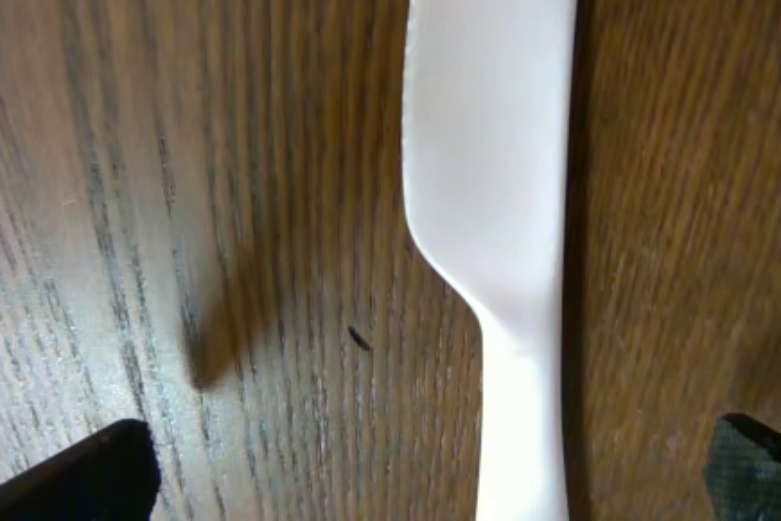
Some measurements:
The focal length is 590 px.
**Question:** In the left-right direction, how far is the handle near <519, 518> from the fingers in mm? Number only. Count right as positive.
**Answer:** 17

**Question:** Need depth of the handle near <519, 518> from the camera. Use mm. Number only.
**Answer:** 112

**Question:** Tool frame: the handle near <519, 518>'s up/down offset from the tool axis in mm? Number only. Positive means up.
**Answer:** -25

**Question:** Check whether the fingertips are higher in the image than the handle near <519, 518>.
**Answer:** yes

